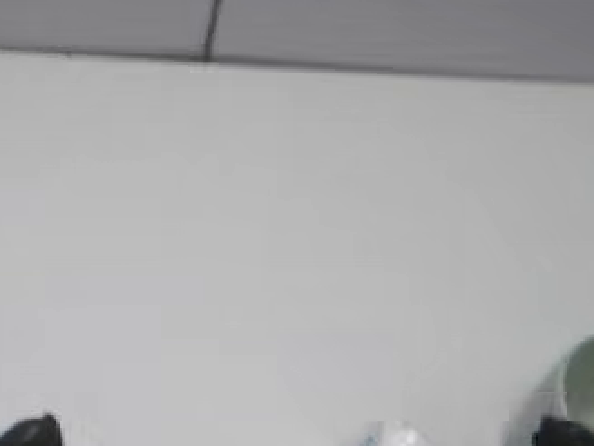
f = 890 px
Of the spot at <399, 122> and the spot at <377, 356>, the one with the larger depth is the spot at <399, 122>.
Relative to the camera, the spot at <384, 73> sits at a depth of 62.6 cm.
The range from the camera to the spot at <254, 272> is 51.5 cm.
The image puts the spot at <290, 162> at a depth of 56.7 cm.
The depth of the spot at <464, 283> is 54.7 cm.
